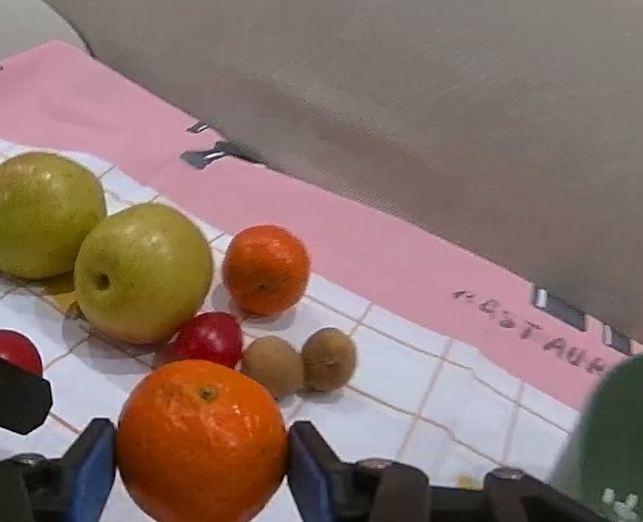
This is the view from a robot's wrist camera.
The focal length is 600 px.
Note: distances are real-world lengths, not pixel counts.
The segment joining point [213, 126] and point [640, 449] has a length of 0.398 meters.
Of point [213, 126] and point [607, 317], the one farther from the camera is point [213, 126].
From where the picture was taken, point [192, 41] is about 0.491 meters away.
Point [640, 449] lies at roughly 0.243 meters from the camera.
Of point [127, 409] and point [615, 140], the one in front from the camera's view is point [127, 409].
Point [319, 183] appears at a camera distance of 0.474 meters.
